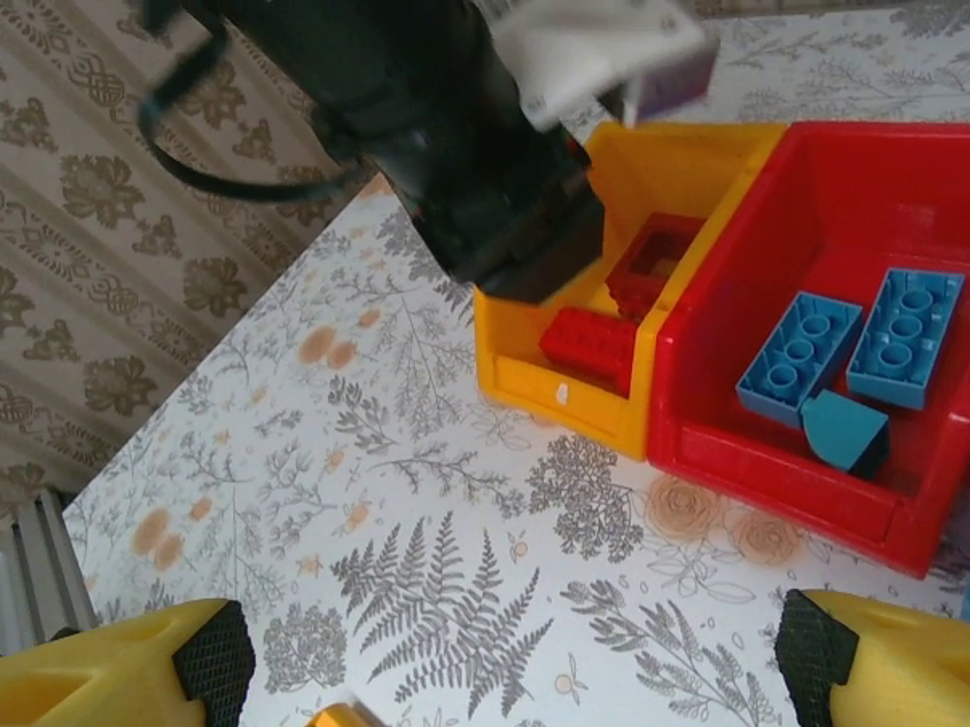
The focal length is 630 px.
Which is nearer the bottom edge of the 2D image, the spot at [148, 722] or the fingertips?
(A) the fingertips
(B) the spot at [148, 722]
(B) the spot at [148, 722]

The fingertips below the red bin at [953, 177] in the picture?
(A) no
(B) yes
(B) yes

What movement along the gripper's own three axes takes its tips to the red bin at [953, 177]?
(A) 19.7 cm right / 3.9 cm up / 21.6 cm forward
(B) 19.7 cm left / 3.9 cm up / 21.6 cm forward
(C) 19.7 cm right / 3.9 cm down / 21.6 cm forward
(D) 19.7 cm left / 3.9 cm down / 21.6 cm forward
(A) 19.7 cm right / 3.9 cm up / 21.6 cm forward

